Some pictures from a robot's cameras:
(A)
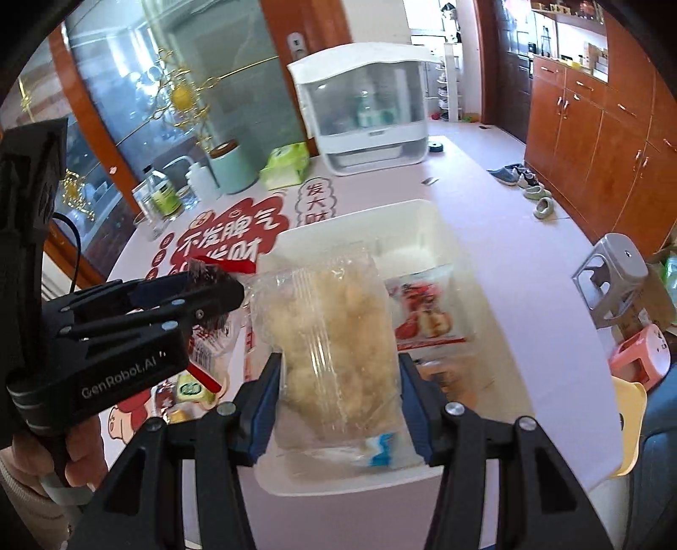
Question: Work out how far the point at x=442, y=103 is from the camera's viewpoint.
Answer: Its depth is about 2254 mm.

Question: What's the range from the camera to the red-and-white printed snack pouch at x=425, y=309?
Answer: It's roughly 262 mm from the lens.

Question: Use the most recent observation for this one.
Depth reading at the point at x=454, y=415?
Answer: Close to 68 mm.

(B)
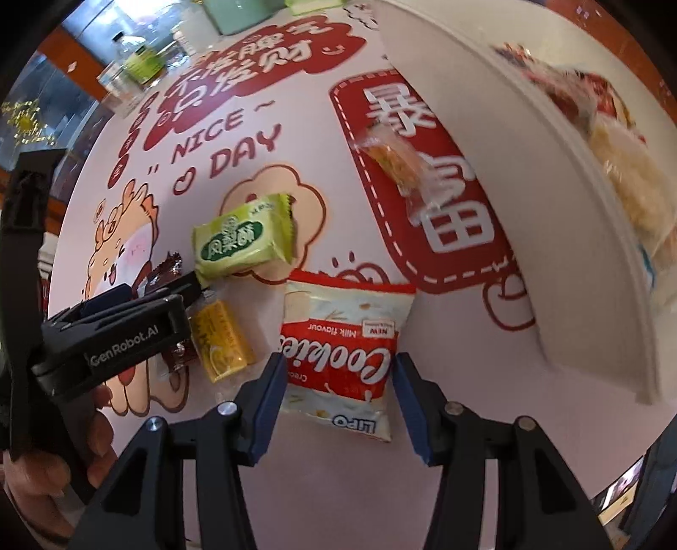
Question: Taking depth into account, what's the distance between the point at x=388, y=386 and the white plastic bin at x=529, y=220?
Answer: Around 123 mm.

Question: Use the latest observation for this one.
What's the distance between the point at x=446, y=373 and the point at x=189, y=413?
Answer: About 165 mm apart.

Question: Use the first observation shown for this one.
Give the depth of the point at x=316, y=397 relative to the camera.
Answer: Close to 88 mm.

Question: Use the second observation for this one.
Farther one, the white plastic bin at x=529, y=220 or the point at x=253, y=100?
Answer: The point at x=253, y=100 is the more distant one.

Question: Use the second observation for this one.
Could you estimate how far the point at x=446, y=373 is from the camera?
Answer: 117 mm.

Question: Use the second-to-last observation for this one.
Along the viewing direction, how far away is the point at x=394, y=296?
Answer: The camera is 298 mm from the point at x=394, y=296.

